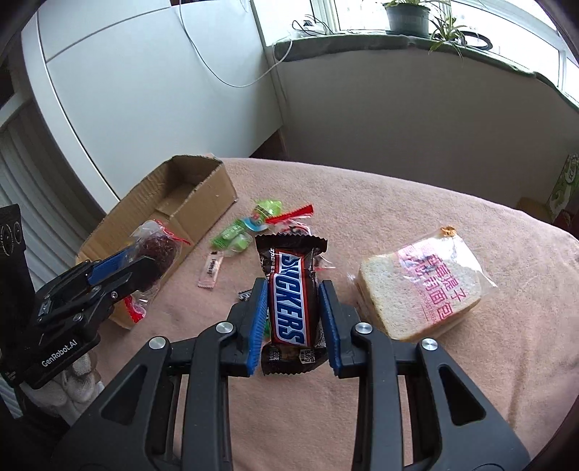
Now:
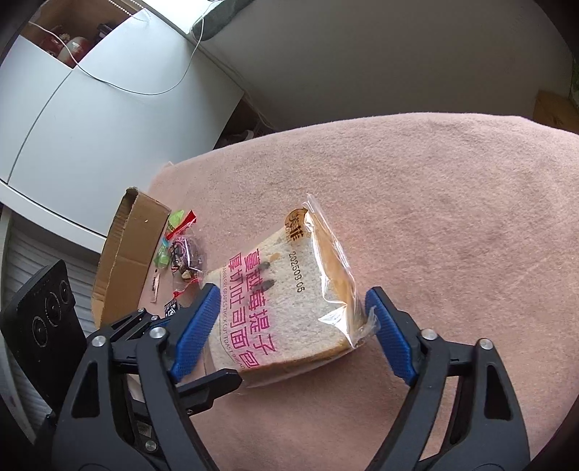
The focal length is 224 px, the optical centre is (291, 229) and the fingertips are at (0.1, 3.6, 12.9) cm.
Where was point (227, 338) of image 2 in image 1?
[427, 298]
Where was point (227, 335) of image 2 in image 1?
[426, 296]
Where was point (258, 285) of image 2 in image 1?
[437, 263]
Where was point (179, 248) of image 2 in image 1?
[301, 233]
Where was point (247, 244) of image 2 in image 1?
[375, 247]
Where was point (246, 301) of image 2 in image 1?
[433, 272]
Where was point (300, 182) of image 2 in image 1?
[415, 215]
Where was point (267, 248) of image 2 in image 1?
[434, 244]
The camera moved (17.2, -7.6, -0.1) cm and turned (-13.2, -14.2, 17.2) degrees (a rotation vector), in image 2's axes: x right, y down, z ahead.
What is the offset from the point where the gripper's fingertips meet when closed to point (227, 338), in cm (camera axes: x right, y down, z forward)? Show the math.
Match in image 1: (427, 298)
Lens distortion: too large to triangulate
Estimated depth ≈ 11.2 cm
Right of the camera ≈ -3.6 cm
Down from the camera ≈ 6.2 cm
Offset = (right, down, depth) − fingertips = (-3.6, 6.2, 11.2) − (0.1, 3.6, 12.9) = (-3.7, 2.6, -1.7) cm
Would closing now pinch that exact spot? no
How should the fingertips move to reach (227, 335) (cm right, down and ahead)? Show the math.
Match in image 1: (426, 296)
Lens distortion: too large to triangulate
Estimated depth ≈ 11.3 cm
Right of the camera ≈ -3.6 cm
Down from the camera ≈ 6.0 cm
Offset = (right, down, depth) − fingertips = (-3.6, 6.0, 11.3) − (0.1, 3.6, 12.9) = (-3.7, 2.4, -1.6) cm
Would closing now pinch that exact spot? no
